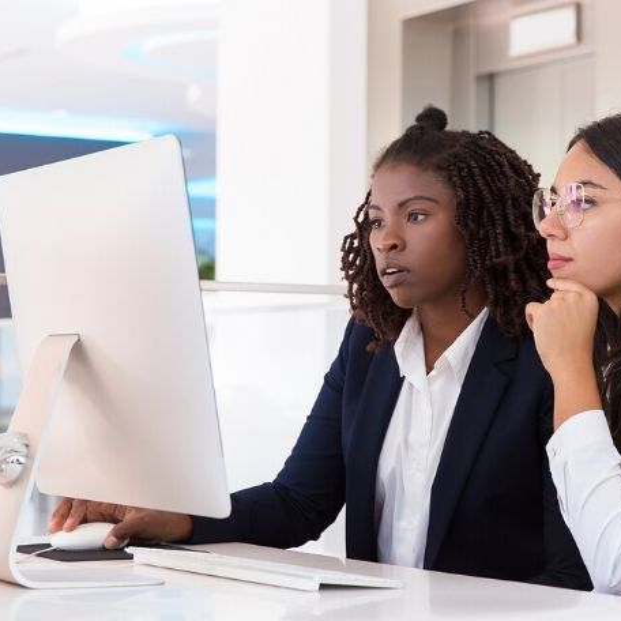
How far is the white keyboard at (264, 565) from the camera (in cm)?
137.4
